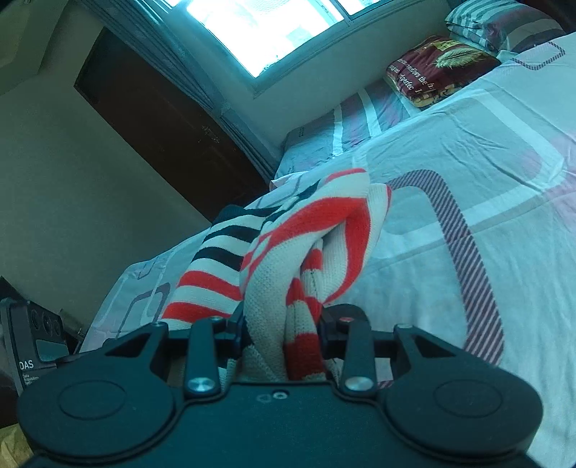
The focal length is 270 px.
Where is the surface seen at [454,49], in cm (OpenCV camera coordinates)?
(77.6, -89.2, 77.4)

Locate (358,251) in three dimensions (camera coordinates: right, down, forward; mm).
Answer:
(39, 3, 135)

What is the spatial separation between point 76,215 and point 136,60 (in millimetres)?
1331

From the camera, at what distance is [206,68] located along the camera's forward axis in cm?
156.6

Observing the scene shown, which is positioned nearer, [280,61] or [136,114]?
[280,61]

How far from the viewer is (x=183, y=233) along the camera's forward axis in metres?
2.455

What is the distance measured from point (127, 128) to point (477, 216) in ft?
8.720

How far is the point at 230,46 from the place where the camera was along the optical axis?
1.576 m

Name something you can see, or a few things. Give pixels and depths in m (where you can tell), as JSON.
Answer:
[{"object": "window", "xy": [266, 28]}, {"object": "sweater", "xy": [309, 245]}, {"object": "dark door", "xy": [162, 119], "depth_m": 1.914}]

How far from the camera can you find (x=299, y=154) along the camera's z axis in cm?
143.5

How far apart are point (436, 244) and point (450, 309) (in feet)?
0.212

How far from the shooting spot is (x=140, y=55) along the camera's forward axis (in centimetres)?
138.2

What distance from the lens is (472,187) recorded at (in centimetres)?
21.5

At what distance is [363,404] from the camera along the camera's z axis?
0.167 ft

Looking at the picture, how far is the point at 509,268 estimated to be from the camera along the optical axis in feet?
0.486

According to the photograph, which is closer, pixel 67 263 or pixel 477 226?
pixel 477 226

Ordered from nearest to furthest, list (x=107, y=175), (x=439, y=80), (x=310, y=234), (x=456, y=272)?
(x=310, y=234) < (x=456, y=272) < (x=439, y=80) < (x=107, y=175)

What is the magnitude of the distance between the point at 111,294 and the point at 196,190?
1689mm
